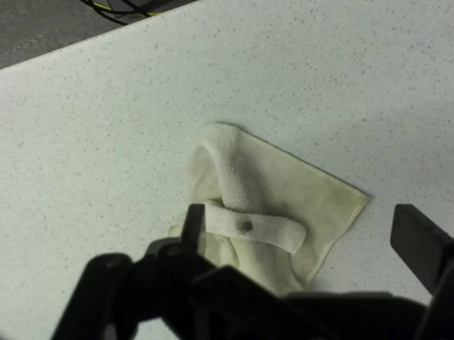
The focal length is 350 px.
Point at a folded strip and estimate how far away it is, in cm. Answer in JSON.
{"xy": [275, 231], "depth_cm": 33.8}
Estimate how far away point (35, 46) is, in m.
1.21
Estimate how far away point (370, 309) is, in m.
0.09
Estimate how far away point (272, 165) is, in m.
0.35
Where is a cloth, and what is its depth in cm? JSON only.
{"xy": [238, 182], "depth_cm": 32.1}
